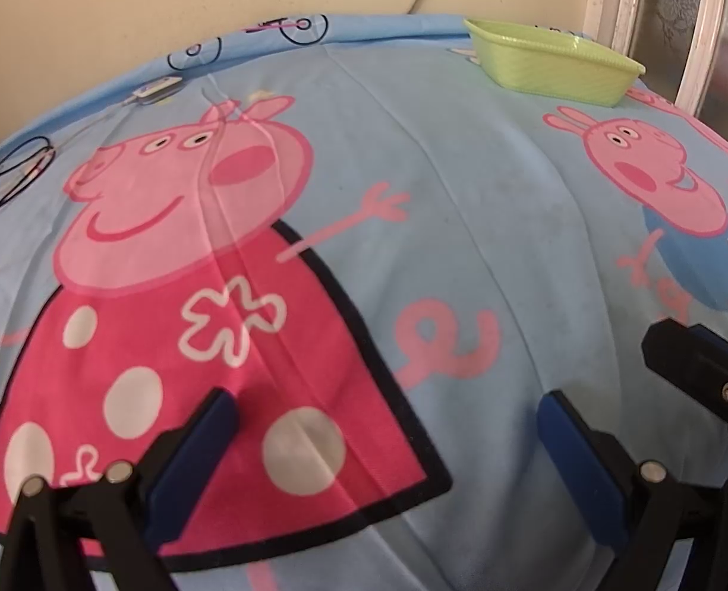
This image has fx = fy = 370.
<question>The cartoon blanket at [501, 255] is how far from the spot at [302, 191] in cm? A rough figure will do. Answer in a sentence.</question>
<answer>The distance is about 10cm.</answer>
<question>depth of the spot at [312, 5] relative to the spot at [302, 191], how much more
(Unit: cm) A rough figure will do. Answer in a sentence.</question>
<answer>The spot at [312, 5] sits 22cm further back.</answer>
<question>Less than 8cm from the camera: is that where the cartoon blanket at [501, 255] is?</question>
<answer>No</answer>
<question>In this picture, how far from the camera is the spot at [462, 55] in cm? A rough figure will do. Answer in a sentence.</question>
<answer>It's about 36cm away.</answer>
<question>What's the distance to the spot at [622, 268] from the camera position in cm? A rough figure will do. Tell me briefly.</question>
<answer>Estimated at 14cm.</answer>
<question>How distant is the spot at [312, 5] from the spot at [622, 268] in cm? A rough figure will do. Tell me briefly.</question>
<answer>About 51cm apart.</answer>
